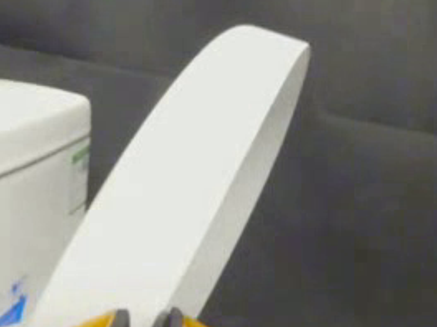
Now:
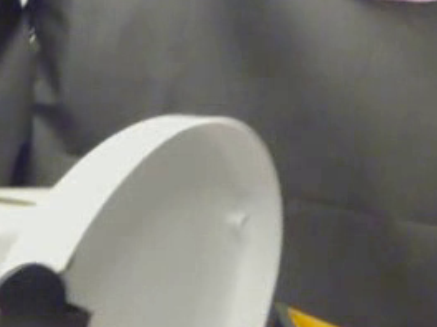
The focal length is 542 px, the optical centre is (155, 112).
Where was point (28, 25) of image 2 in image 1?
out of view
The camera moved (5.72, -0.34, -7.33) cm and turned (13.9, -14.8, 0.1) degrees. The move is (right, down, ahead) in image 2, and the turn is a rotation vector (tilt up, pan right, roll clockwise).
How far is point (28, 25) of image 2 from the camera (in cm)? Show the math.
In image 1: out of view, so can't triangulate
Estimated depth ≈ 79.1 cm
